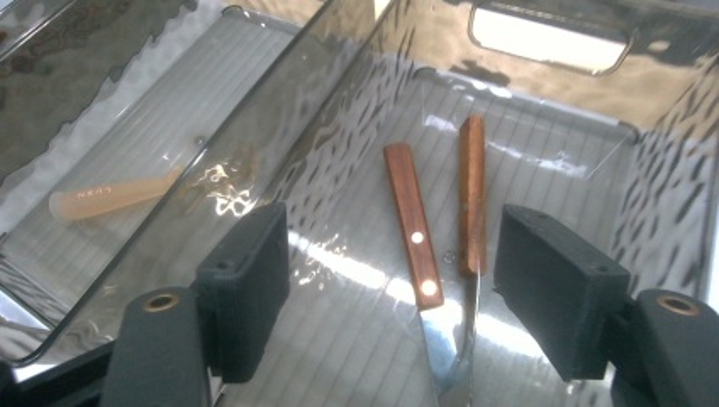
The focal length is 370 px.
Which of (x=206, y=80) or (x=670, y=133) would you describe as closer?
(x=670, y=133)

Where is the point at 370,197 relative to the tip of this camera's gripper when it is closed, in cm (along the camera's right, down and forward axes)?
(-0.2, -1.0, 11.3)

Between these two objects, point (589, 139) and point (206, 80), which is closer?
point (589, 139)

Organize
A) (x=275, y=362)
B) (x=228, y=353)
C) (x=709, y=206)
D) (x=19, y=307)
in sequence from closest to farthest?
(x=228, y=353)
(x=709, y=206)
(x=275, y=362)
(x=19, y=307)

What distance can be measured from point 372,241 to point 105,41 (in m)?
0.234

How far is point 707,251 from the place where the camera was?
0.384 feet

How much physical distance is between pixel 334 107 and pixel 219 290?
12.6 centimetres

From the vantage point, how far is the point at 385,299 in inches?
7.76

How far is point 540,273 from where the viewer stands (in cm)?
8.2

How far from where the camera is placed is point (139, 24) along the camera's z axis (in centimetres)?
27.6

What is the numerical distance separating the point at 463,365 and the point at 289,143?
151mm

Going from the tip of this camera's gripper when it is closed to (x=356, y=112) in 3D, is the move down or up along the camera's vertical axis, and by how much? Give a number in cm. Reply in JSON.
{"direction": "up", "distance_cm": 5.6}

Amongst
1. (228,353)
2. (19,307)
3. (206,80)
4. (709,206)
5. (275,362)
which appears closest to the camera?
(228,353)

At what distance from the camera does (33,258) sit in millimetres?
230

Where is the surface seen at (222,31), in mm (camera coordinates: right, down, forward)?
(-115, -145, 309)

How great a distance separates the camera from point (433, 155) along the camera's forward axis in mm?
235

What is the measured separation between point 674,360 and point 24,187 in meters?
0.326

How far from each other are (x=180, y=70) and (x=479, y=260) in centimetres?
26.6

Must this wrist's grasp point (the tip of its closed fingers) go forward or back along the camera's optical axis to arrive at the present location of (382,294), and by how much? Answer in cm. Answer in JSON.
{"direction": "forward", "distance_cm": 8.6}

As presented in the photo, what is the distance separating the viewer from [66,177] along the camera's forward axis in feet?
0.838

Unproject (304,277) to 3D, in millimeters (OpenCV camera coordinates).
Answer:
(-31, 41, 206)

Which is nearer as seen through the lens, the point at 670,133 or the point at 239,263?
the point at 239,263

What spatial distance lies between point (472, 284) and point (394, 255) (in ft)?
0.145

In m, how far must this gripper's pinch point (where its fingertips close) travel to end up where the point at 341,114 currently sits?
0.090

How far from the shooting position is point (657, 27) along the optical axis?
7.04 inches

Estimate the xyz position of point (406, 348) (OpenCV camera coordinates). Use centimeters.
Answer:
(2.4, 7.3, 18.6)

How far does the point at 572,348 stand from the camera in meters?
0.072
